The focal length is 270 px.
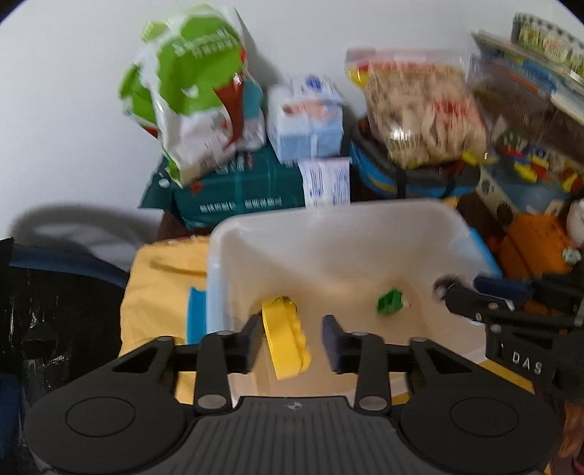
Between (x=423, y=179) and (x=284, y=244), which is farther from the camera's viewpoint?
(x=423, y=179)

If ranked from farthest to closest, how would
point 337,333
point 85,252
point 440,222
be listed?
point 85,252
point 440,222
point 337,333

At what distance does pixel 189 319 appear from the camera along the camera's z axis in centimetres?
23.0

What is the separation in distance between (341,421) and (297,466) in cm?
1.7

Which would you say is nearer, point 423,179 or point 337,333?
point 337,333

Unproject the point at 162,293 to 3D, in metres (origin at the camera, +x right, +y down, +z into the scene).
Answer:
(-0.186, 0.050, 0.364)

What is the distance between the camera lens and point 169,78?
285mm

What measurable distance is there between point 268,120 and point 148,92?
0.202 metres

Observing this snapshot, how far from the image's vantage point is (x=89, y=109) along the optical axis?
40.3cm

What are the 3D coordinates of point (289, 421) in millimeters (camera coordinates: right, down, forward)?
(0, 37, 54)

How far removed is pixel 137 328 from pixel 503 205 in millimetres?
741

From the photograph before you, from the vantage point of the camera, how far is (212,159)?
0.377 m

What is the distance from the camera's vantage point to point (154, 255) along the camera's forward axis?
0.402 metres

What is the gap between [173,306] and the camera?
354 millimetres

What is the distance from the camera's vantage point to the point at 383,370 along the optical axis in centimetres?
7.4

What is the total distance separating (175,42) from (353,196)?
1.358 ft

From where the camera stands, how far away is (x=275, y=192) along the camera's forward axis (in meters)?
0.425
